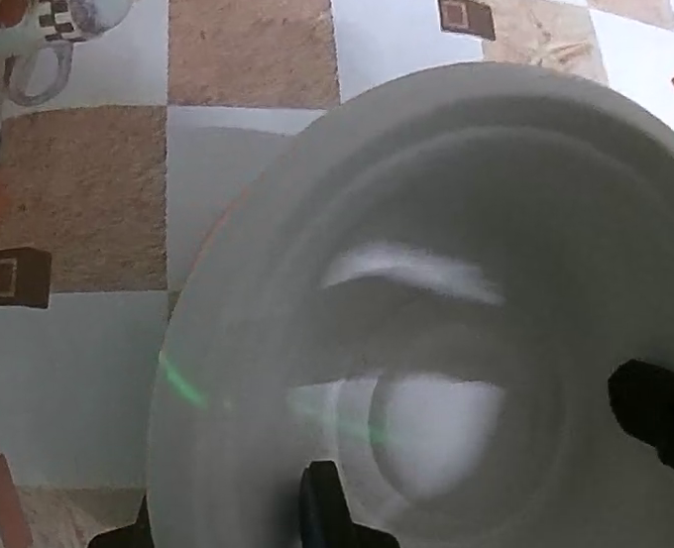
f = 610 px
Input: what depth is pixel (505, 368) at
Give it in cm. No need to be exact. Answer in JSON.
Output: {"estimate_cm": 15}
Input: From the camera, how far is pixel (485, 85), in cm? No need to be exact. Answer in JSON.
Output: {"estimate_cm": 10}
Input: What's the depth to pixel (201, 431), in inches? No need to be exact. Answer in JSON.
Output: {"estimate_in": 3}
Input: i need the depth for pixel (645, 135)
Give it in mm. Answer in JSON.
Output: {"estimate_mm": 106}
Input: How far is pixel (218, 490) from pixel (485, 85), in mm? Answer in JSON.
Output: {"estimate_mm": 78}
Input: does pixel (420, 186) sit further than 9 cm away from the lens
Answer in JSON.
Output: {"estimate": true}
